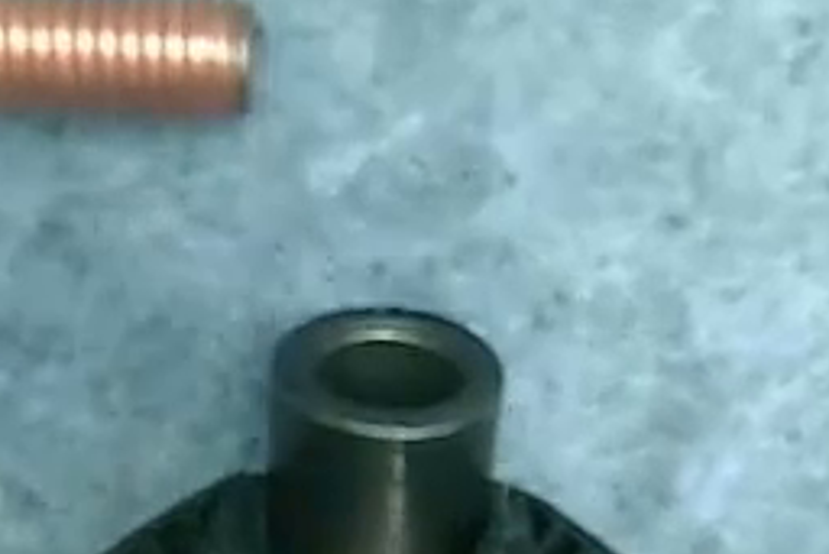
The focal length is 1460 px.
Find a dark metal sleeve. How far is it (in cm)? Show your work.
Position in the image: (364, 432)
Endpoints: (270, 526), (477, 539)
Apparent span = sqrt((477 - 270)^2 + (539 - 526)^2) = 207 px
Physical span ≈ 1.6 cm
Distance = focal length * physical span / apparent span = 1460 * 1.6 / 207 = 11.3 cm
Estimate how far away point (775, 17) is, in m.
0.11
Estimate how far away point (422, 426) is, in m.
0.10
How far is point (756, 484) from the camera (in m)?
0.12
